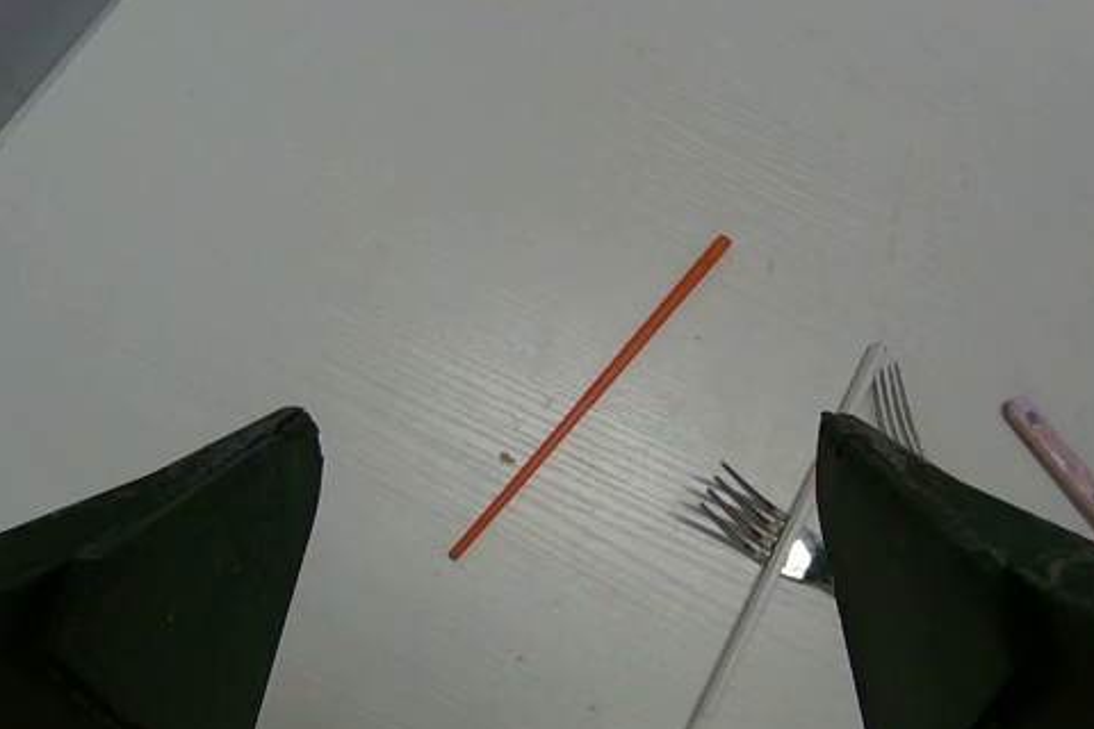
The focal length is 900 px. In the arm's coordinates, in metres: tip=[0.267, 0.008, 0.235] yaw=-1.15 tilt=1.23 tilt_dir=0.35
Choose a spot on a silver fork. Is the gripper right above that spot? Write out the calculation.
Silver fork: at (746, 520)
Spot straight below the gripper: (464, 556)
Gap right in the image: about 0.120 m
Gap up in the image: about 0.018 m
Image right, in the arm's axes = (cos(yaw), sin(yaw)) = (cos(-1.15), sin(-1.15)) = (0.408, -0.913)
Image up, in the arm's axes = (-sin(yaw), cos(yaw)) = (0.913, 0.408)
Move = gap right * image right + gap up * image up = 0.120 * (0.408, -0.913) + 0.018 * (0.913, 0.408) = (0.065, -0.102) m
New position = tip + move = (0.267, 0.008) + (0.065, -0.102) = (0.332, -0.094) m
Distance to move = sqrt(0.065^2 + (-0.102)^2) = 0.121 m
Lined up (within 0.02 m)? 0.121 >= 0.02, so no
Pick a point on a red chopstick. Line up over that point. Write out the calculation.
Red chopstick: at (716, 251)
Spot straight below the gripper: (464, 556)
Gap right in the image: about 0.108 m
Gap up in the image: about 0.139 m
Image right, in the arm's axes = (cos(yaw), sin(yaw)) = (cos(-1.15), sin(-1.15)) = (0.408, -0.913)
Image up, in the arm's axes = (-sin(yaw), cos(yaw)) = (0.913, 0.408)
Move = gap right * image right + gap up * image up = 0.108 * (0.408, -0.913) + 0.139 * (0.913, 0.408) = (0.171, -0.042) m
New position = tip + move = (0.267, 0.008) + (0.171, -0.042) = (0.438, -0.034) m
Distance to move = sqrt(0.171^2 + (-0.042)^2) = 0.176 m
Lined up before moving (within 0.02 m)? 0.176 >= 0.02, so no
